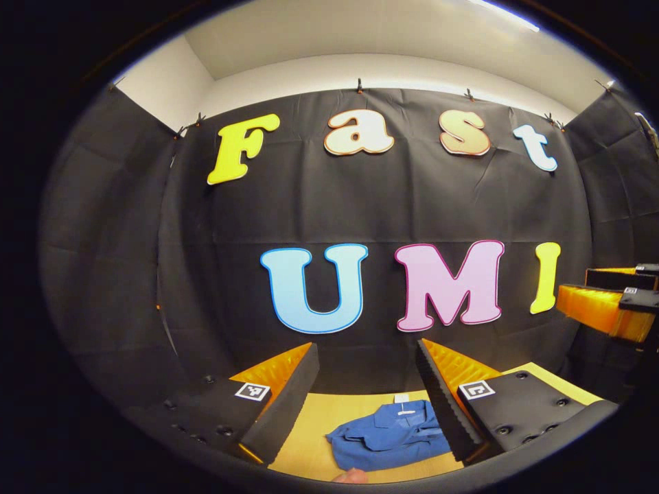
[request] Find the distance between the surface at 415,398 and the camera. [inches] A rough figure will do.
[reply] Depth: 21 inches.
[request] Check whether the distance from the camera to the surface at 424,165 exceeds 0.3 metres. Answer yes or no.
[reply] yes
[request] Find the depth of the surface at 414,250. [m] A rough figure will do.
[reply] That's 0.59 metres.
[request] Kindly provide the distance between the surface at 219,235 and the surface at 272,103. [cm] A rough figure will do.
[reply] Around 64 centimetres.
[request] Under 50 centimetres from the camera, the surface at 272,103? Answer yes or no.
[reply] no
